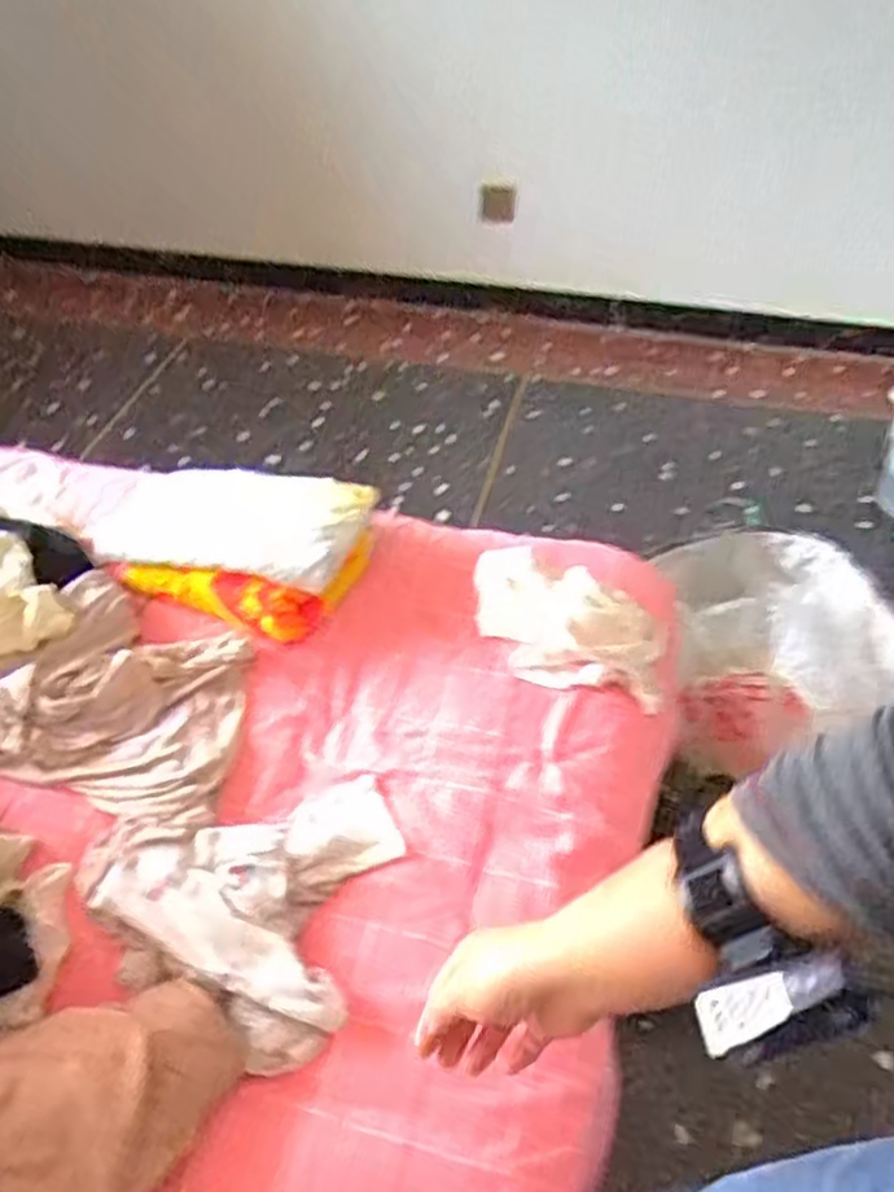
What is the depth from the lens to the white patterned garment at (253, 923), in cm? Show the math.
Edges: (85, 856), (403, 856)
Actual size across the view ~ 25.2 cm
Size in the image = 403 - 85 = 318 px
Focal length ~ 880 px
Depth = focal length * actual size / size in the image = 880 * 25.2 / 318 = 69.7 cm
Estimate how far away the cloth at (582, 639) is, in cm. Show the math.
Edges: (472, 582), (665, 655)
Actual size across the view ~ 20.8 cm
Size in the image = sqrt((665 - 472)**2 + (655 - 582)**2) = 206 px
Depth = focal length * actual size / size in the image = 880 * 20.8 / 206 = 88.9 cm
